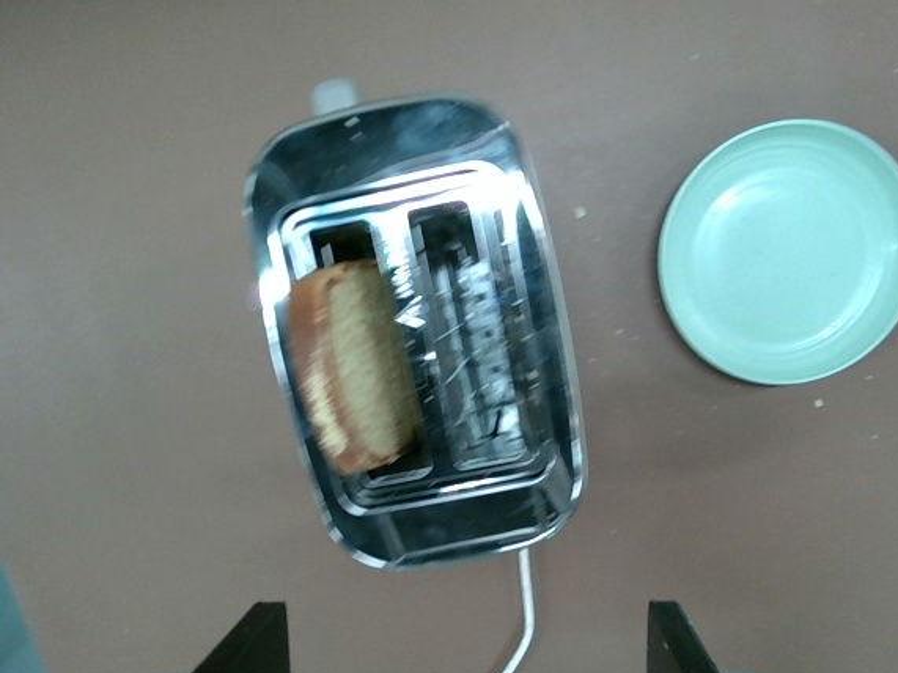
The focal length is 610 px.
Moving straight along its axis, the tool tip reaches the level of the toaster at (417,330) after 0.163 m.
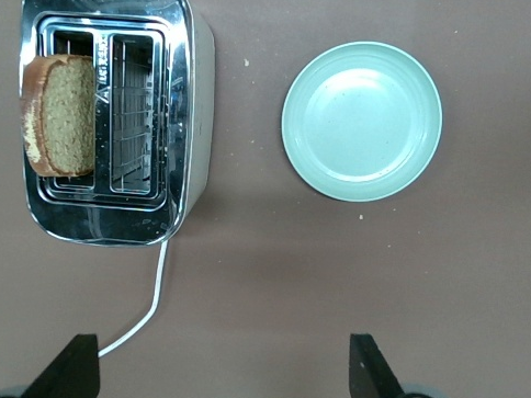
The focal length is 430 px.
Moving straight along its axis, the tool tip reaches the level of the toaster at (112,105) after 0.221 m.
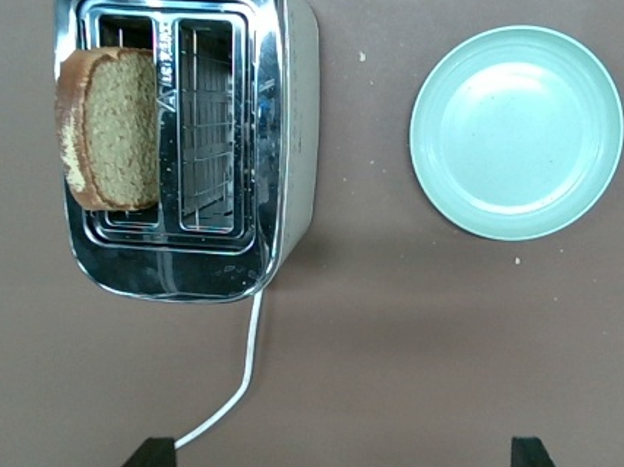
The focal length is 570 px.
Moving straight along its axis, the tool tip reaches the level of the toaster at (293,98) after 0.235 m.
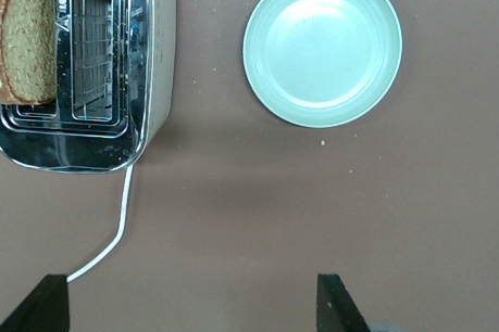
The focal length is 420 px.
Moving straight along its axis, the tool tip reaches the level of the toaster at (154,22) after 0.230 m.
